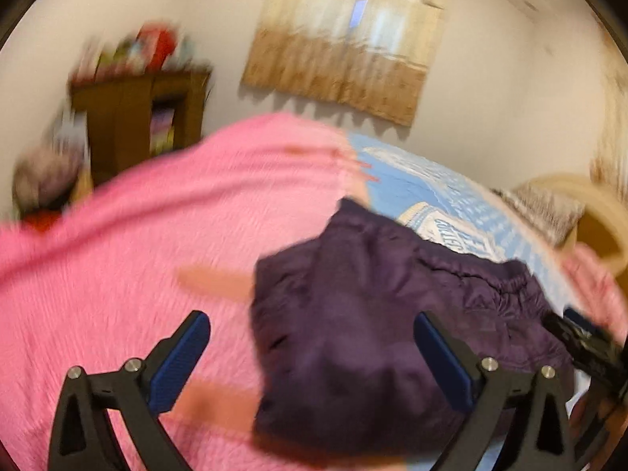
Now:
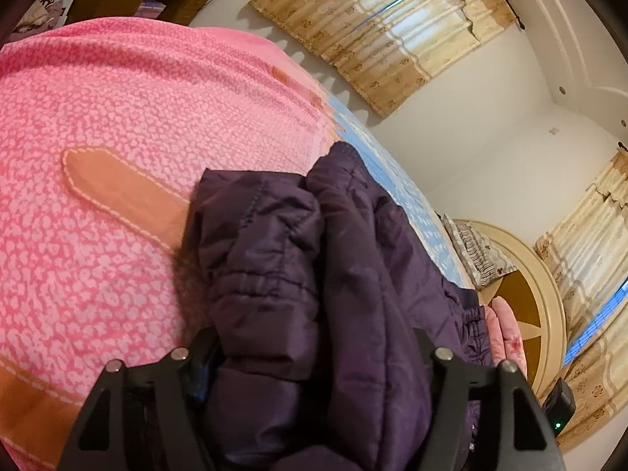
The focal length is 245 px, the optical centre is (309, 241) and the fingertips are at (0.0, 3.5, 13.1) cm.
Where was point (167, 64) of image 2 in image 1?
[208, 194]
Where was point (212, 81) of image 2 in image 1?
[243, 189]
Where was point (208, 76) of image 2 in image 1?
[239, 188]
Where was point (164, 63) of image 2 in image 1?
[206, 195]
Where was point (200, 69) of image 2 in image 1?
[231, 185]
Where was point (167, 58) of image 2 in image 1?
[206, 190]
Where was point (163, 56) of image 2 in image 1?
[203, 190]
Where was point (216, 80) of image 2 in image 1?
[245, 188]
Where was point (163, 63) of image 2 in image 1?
[205, 196]
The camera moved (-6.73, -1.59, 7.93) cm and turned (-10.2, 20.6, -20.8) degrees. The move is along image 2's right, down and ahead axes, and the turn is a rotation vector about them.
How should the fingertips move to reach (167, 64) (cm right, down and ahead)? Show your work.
In image 1: (208, 194)
Lens distortion: too large to triangulate
Depth ≈ 15.1 cm
Right of the camera ≈ -13.0 cm
Down from the camera ≈ -16.2 cm
From the fingertips = (right, down, depth) − fingertips = (-13.0, -16.2, 15.1) − (0.0, 3.5, 13.1) = (-13.0, -19.7, 2.0) cm
Is that point where the fingertips would close? no
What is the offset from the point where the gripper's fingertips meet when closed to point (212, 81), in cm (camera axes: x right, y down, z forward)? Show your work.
In image 1: (243, 189)
Lens distortion: too large to triangulate
Depth ≈ 20.0 cm
Right of the camera ≈ -10.0 cm
Down from the camera ≈ -16.7 cm
From the fingertips = (right, down, depth) − fingertips = (-10.0, -16.7, 20.0) − (0.0, 3.5, 13.1) = (-10.0, -20.2, 6.9) cm
Is that point where the fingertips would close? no
